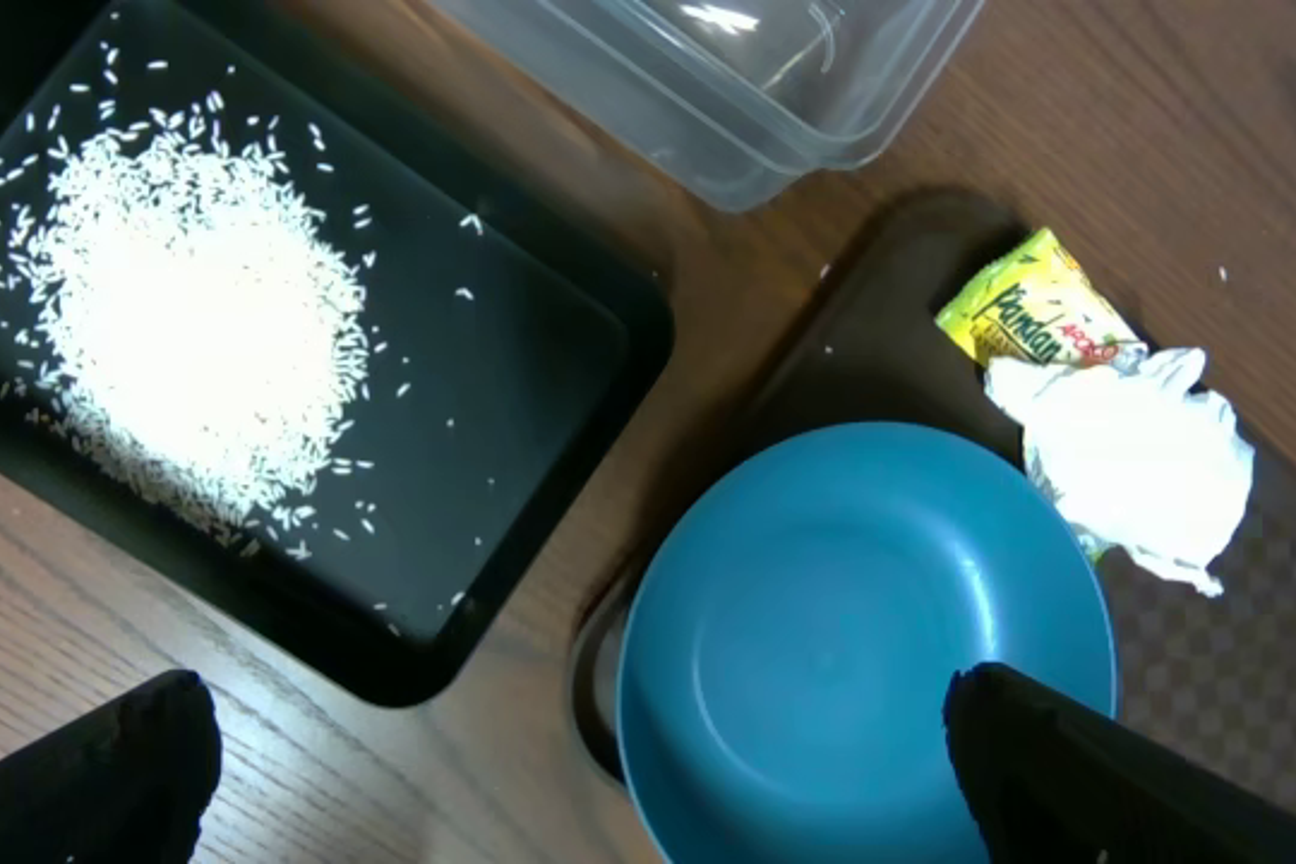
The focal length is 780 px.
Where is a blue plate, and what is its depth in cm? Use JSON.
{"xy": [872, 565], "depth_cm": 34.0}
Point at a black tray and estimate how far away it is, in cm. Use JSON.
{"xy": [531, 363], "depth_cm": 32.5}
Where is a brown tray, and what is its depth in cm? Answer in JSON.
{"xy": [1230, 661], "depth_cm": 36.8}
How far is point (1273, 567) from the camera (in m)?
0.374
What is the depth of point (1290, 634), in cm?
37.4
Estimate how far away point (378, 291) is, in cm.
31.7
